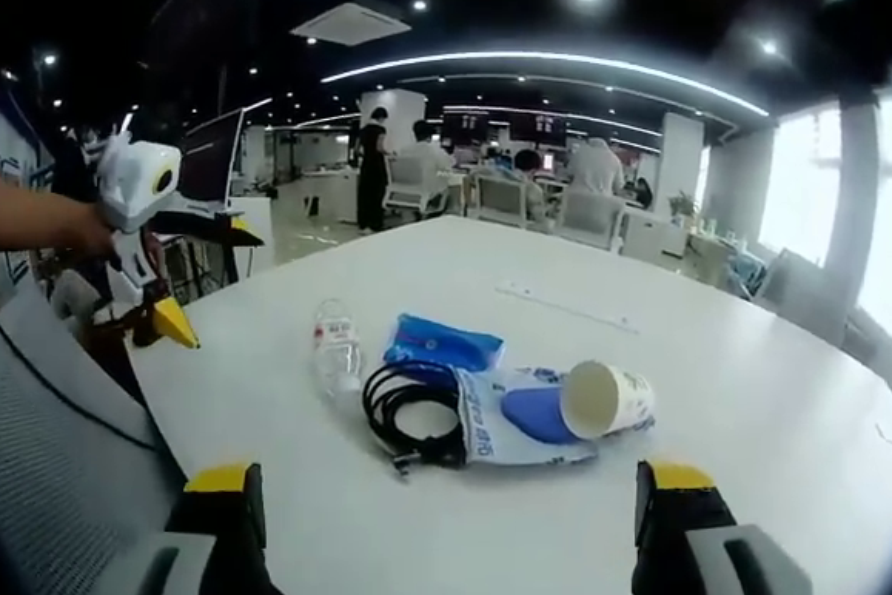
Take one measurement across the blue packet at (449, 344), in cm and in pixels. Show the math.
True size ≈ 13.1 cm
Edges: (393, 338), (501, 350)
Size in pixels = √((501 − 393)² + (350 − 338)²) = 109 px
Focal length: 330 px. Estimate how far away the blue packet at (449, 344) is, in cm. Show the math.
Depth = focal length × true size / size in pixels = 330 × 13.1 / 109 = 39.7 cm
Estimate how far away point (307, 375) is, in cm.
35.8
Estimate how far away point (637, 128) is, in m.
4.08
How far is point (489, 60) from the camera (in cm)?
378.4
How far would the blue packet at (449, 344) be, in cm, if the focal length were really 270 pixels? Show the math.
Depth = focal length × true size / size in pixels = 270 × 13.1 / 109 = 32.4 cm
